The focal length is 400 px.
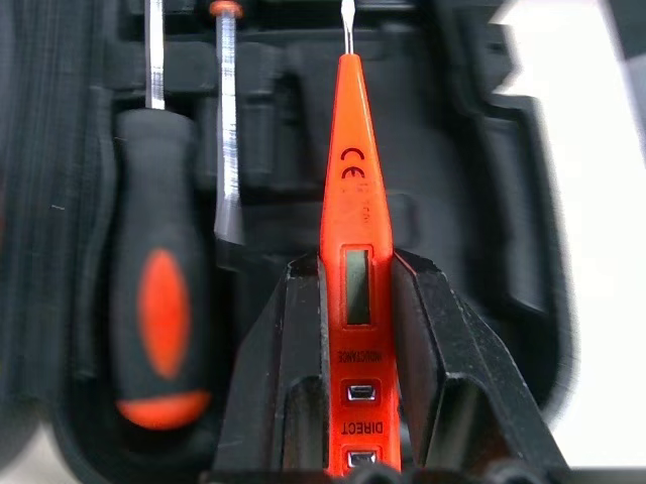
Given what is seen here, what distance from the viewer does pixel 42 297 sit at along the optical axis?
0.10 m

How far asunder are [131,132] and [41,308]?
5.3cm

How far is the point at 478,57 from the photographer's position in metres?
0.13

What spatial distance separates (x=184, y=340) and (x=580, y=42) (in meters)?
0.19

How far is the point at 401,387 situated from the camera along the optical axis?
8.2cm

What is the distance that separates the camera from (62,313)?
10.0cm

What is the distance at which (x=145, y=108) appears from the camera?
12.5cm

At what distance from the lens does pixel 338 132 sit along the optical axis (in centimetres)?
9.4

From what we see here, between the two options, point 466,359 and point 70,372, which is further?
point 70,372

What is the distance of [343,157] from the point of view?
0.303 ft

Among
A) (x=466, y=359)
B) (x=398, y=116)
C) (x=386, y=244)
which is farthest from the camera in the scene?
(x=398, y=116)

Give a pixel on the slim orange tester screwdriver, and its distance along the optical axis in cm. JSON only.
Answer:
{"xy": [353, 213], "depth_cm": 9.0}

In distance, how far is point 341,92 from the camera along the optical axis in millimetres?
97

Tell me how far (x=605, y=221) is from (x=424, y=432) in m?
0.13

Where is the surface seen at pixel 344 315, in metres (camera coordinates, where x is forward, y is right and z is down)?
(0.087, 0.005, 0.016)

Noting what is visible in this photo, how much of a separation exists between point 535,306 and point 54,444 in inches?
5.07

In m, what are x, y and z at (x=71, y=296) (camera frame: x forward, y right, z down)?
(0.102, -0.065, 0.014)

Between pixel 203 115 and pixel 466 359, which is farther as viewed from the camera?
pixel 203 115
